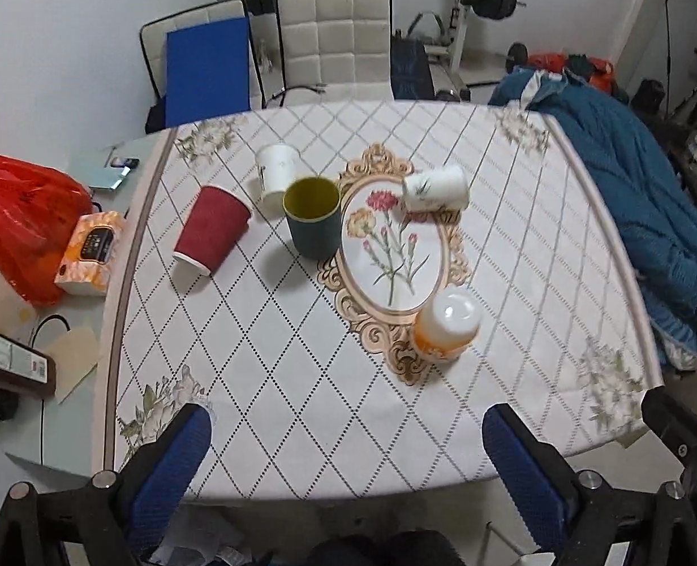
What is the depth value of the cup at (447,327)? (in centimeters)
35.2 cm
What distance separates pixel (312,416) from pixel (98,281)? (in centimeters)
37.7 cm
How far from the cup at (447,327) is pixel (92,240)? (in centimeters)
53.7 cm
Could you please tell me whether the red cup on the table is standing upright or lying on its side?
The red cup is lying on its side.
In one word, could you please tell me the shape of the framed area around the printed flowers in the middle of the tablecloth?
Oval
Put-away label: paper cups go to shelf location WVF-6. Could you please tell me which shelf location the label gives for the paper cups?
WVF-6
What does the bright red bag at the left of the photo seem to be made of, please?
Thin plastic
